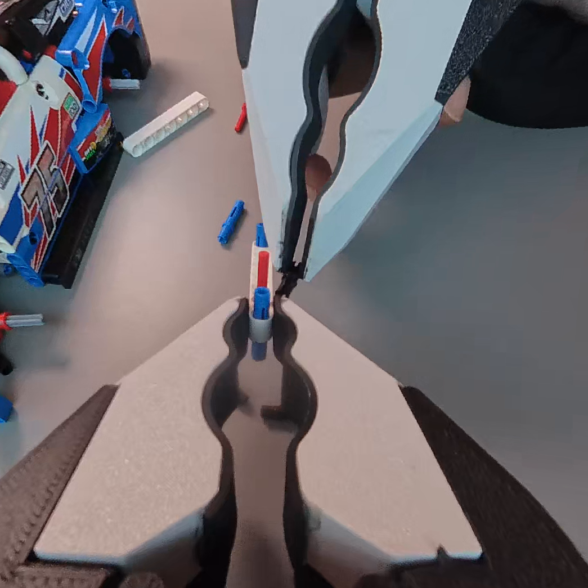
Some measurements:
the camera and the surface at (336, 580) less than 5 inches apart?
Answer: Yes.
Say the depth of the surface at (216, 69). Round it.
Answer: About 11 inches.
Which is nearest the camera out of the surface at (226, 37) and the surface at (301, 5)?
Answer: The surface at (301, 5).
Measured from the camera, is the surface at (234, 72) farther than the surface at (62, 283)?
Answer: Yes.
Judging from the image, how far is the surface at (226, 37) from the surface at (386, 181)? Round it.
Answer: About 9 inches.
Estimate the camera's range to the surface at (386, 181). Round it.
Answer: About 6 inches.
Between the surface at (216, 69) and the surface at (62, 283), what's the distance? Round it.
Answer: About 7 inches.
